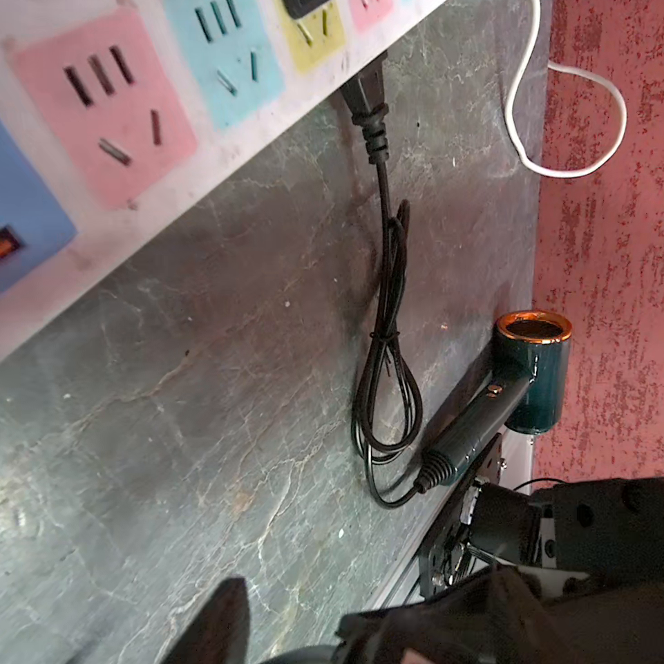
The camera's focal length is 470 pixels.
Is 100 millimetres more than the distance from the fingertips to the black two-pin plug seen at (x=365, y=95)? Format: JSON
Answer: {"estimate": false}
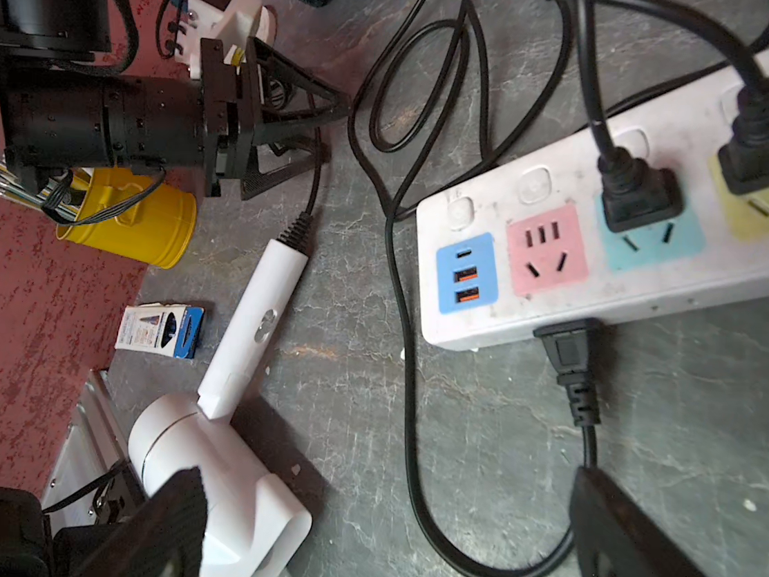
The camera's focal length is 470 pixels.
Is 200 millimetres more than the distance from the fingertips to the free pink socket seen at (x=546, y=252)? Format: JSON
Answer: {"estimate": true}
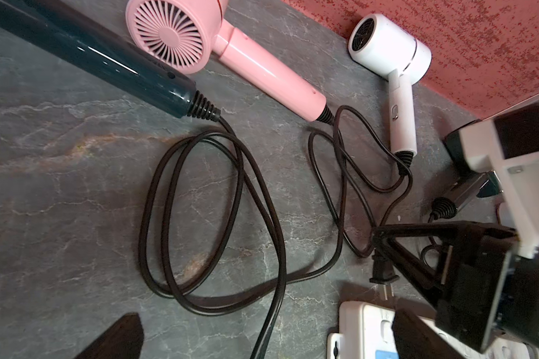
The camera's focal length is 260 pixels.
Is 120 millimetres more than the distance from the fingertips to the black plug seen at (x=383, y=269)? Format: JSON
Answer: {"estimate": false}
